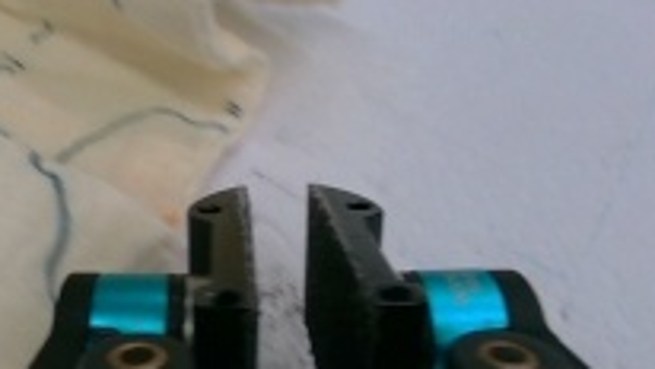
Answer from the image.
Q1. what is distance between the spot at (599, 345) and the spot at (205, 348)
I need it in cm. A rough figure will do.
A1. 9 cm

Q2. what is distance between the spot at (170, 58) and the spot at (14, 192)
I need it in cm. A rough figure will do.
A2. 4 cm

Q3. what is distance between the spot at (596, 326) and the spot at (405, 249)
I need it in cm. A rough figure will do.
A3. 4 cm

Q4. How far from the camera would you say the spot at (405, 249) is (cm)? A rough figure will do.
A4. 14 cm

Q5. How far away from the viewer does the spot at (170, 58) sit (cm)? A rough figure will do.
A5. 13 cm

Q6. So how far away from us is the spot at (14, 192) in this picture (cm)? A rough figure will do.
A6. 10 cm

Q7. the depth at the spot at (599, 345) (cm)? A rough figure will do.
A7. 13 cm

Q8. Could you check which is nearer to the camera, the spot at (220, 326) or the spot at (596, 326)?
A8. the spot at (220, 326)

